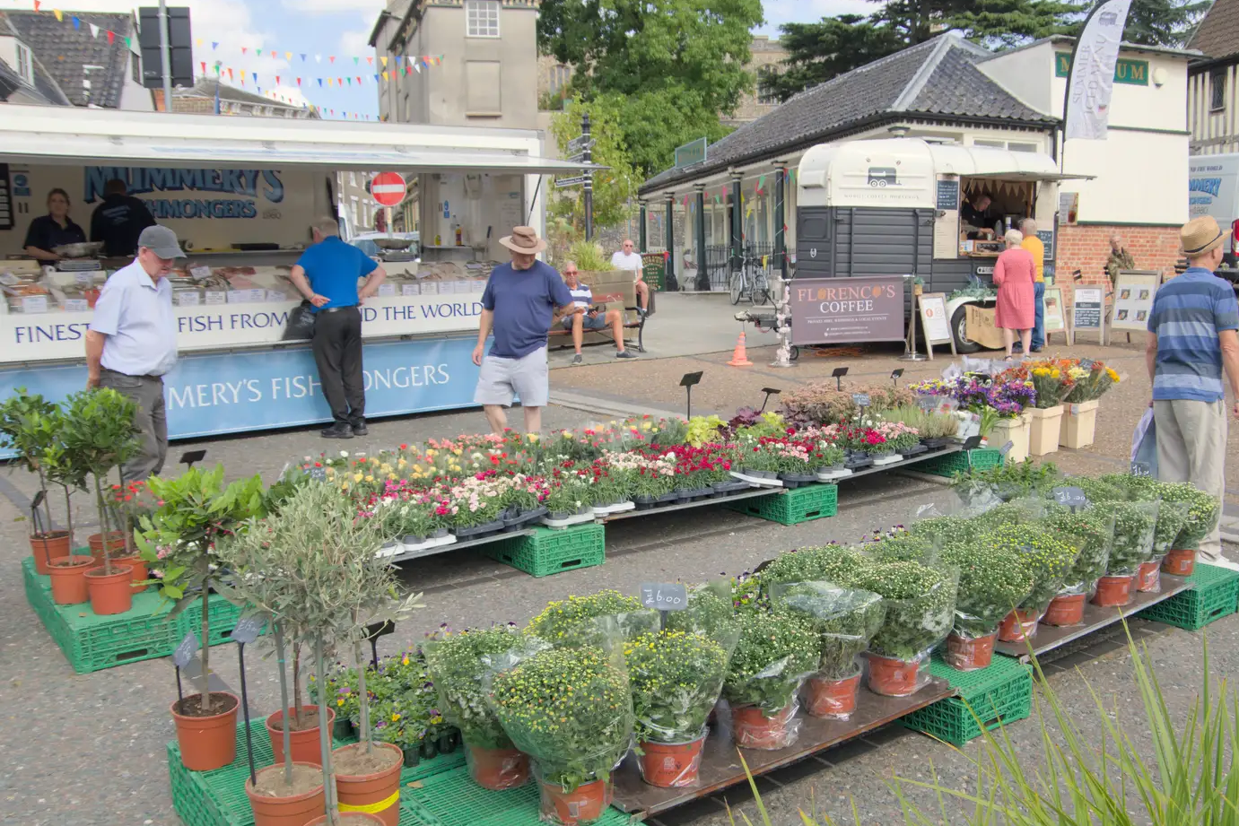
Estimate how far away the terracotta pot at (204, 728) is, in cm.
339.5
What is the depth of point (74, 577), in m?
5.031
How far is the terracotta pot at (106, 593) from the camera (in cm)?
487.5
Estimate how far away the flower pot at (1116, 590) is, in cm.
485.9
